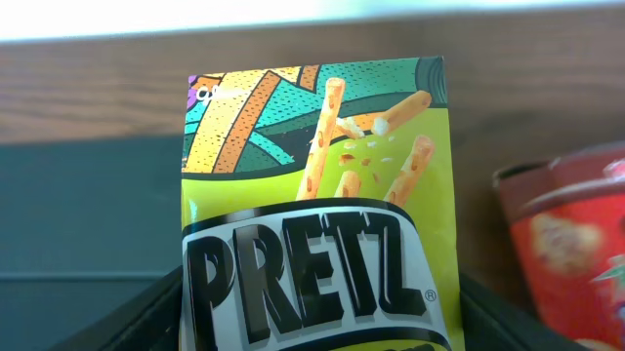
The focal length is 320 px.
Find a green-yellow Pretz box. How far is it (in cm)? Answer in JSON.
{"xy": [319, 264], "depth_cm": 7.4}
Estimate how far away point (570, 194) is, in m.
0.115
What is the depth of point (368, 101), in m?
0.087
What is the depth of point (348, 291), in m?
0.072
